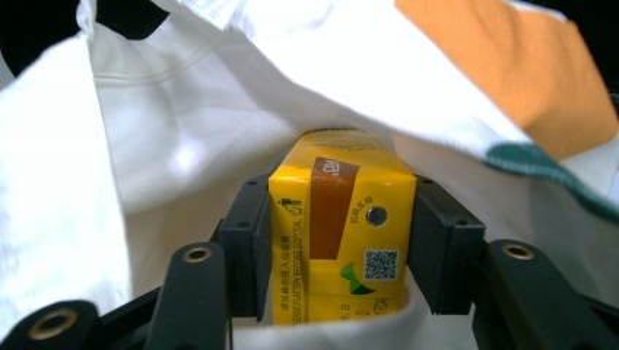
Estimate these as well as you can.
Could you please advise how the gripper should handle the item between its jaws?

Hold it gently, without squeezing hard.

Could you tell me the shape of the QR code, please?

Square

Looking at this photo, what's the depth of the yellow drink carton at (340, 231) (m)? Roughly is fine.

0.09

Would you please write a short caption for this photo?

Gripper holding a yellow carton amid white fabric

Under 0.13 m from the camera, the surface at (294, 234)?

yes

